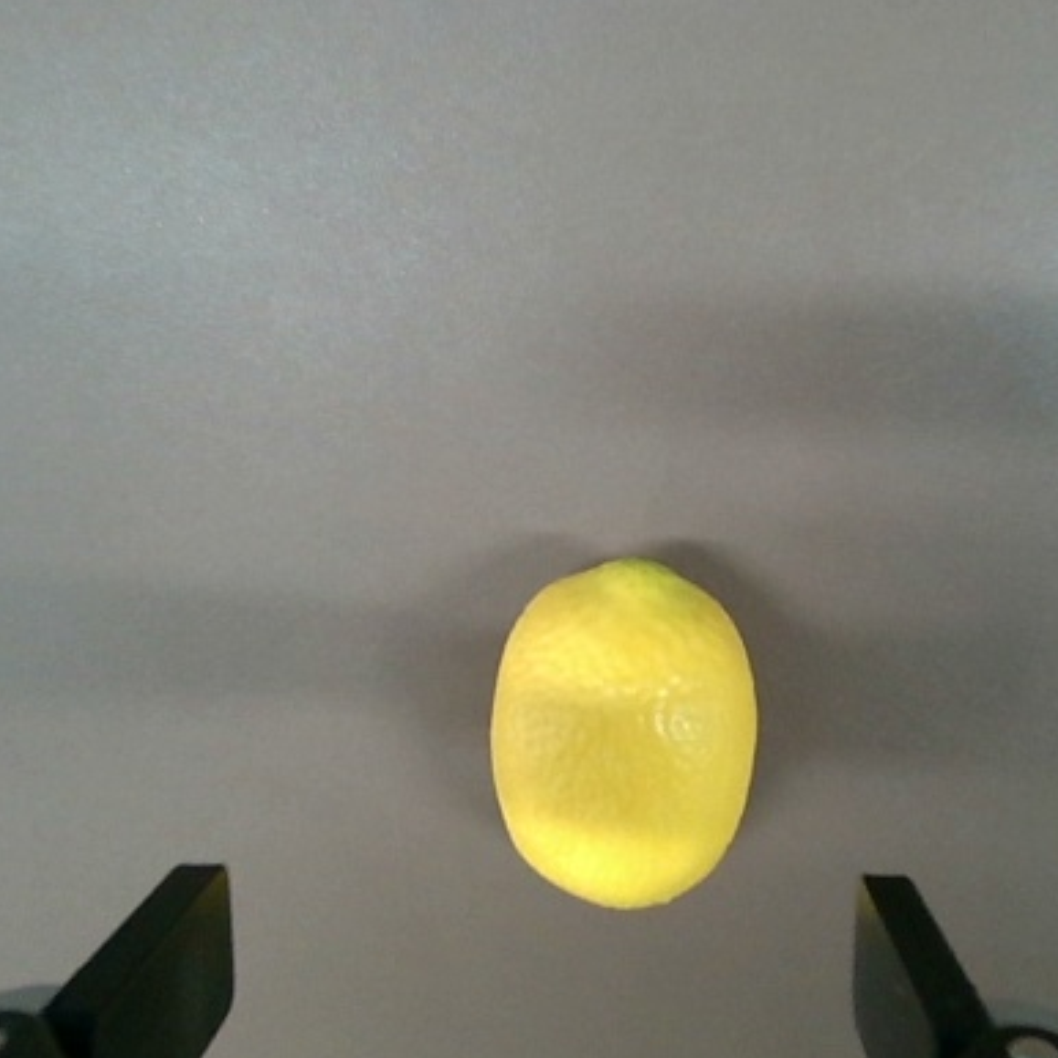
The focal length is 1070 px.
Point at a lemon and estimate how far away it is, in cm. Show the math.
Location: (623, 697)
Edge pixels: (623, 560), (623, 908)
Size in the image = 908 - 560 = 348 px
Actual size ~ 8.1 cm
Depth = focal length * actual size / size in the image = 1070 * 8.1 / 348 = 24.9 cm
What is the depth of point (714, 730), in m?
0.233
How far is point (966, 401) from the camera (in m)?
0.266
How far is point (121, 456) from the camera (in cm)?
27.1
